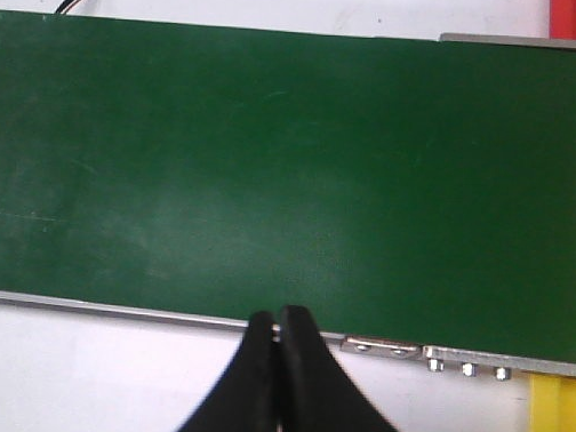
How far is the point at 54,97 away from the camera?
285mm

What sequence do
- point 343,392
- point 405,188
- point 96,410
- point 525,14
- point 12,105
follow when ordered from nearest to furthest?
point 343,392
point 405,188
point 12,105
point 96,410
point 525,14

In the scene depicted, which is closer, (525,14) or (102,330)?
(102,330)

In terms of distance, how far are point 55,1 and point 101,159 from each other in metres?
0.174

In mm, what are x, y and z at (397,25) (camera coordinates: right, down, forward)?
(71, -124, 367)

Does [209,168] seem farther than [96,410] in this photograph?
No

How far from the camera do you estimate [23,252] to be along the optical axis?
0.262m

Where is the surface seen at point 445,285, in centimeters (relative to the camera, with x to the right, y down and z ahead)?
(6.9, 3.0, 25.0)

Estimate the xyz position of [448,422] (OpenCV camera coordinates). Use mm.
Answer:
(83, 107, 298)

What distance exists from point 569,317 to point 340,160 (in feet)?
0.392

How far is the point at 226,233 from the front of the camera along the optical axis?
261mm

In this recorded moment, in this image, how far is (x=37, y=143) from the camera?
0.278 metres

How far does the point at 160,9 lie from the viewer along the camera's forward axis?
376mm

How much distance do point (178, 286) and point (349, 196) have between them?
0.089 meters

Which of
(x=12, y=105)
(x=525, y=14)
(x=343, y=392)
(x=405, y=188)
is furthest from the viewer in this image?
(x=525, y=14)

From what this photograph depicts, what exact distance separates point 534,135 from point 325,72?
0.104 meters

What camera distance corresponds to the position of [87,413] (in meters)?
0.308

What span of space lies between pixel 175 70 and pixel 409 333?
0.171 m

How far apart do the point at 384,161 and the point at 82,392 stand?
0.205m

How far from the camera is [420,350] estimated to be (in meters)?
0.244

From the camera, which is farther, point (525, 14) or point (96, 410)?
point (525, 14)

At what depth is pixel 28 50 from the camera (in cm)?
29.3

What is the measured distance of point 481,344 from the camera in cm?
24.2
